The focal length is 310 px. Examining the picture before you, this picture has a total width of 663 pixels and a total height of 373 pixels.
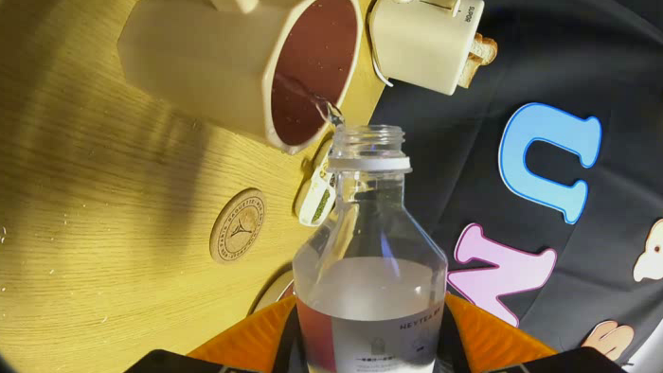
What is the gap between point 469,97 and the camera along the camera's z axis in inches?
27.99

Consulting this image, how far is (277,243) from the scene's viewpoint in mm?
414

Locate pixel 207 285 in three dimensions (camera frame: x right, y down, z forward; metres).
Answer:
(-0.127, 0.114, 0.282)

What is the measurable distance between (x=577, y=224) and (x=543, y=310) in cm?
29.4

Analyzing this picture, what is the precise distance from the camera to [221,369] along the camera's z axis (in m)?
0.074

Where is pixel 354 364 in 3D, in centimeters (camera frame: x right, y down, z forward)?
(0.6, 7.6, 9.8)

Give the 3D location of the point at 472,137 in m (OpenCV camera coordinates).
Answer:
(0.348, -0.138, 0.706)

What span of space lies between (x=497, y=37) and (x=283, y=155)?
76.9 centimetres

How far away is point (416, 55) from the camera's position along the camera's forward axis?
0.434 meters

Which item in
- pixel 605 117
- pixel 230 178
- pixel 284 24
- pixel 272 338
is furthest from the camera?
pixel 605 117

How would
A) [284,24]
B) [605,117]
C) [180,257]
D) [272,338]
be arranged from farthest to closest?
[605,117] → [180,257] → [272,338] → [284,24]

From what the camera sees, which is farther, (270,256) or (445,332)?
(270,256)

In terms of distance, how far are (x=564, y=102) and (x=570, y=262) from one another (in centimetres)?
51.8

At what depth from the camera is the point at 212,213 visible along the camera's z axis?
0.853 ft

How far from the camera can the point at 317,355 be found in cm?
10.7

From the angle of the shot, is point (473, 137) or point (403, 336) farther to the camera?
point (473, 137)

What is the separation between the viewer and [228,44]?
86 millimetres

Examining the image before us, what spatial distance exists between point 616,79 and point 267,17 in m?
1.087

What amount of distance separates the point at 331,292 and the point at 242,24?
0.344ft

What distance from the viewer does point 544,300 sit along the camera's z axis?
2.119ft

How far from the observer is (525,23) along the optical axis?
26.58 inches

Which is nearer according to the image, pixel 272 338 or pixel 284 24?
pixel 284 24

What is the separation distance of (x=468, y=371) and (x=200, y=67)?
14.5cm
